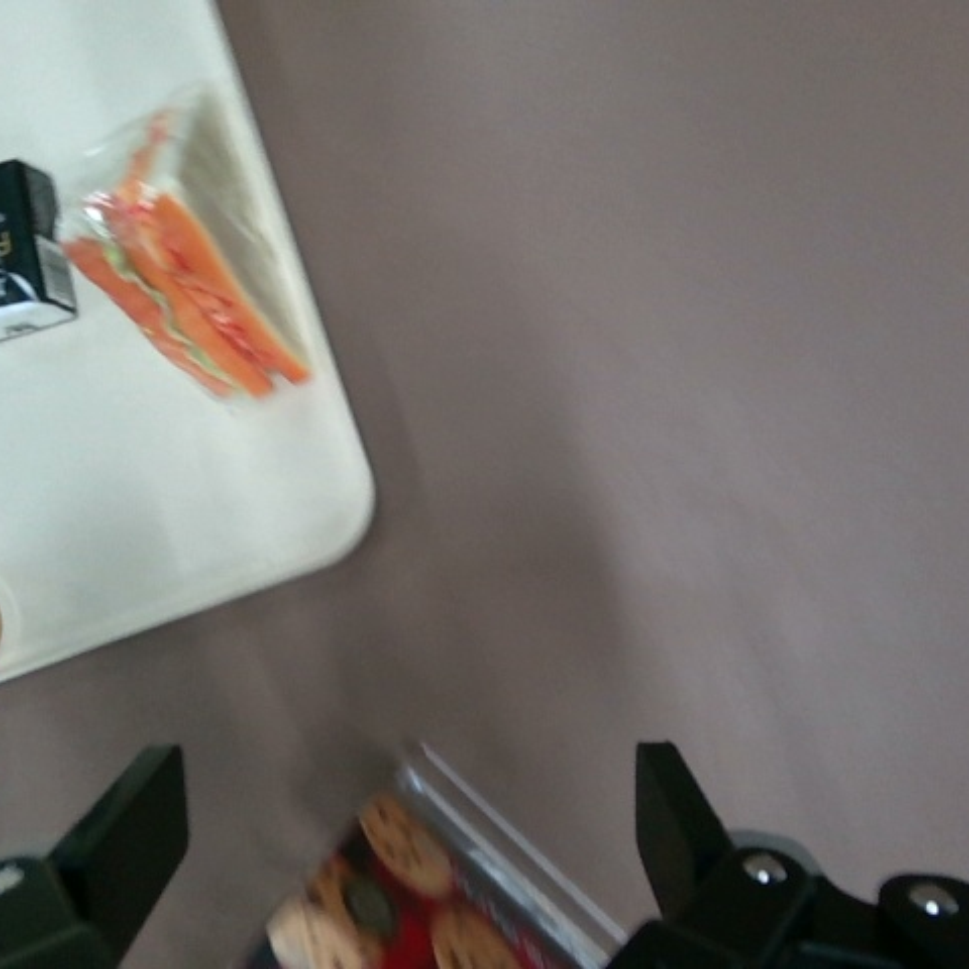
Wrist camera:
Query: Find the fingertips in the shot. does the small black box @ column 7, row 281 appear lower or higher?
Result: In the shot, the small black box @ column 7, row 281 appears higher than the fingertips.
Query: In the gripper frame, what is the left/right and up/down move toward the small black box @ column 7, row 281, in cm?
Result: It's 20.6 centimeters left and 12.1 centimeters up in the gripper's frame.
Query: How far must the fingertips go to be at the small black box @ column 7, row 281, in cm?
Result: Close to 32.6 centimeters.
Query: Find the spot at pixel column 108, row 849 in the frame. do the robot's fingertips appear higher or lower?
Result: In the frame, the robot's fingertips appear higher than the spot at pixel column 108, row 849.
